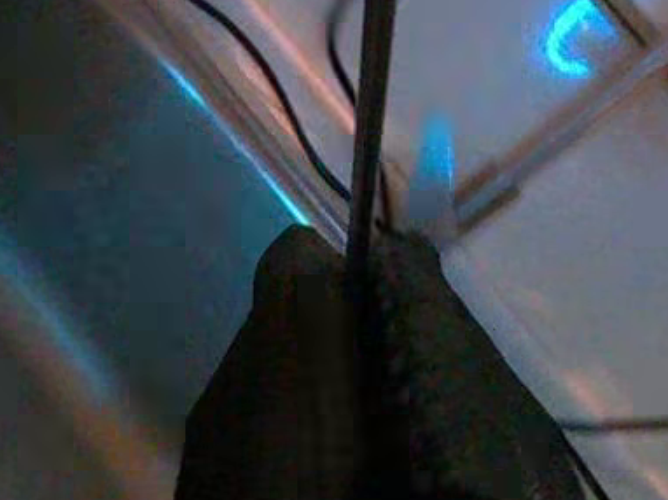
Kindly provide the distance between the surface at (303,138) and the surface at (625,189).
20.1 cm
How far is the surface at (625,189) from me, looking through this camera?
43.5 cm
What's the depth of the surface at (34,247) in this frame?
37.5 cm
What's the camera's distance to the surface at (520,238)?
45.2 cm
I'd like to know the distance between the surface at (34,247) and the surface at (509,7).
31.4 cm
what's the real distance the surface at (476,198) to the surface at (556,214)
7.5 cm
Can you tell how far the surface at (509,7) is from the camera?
42.3 cm
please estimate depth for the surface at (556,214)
44.5 cm
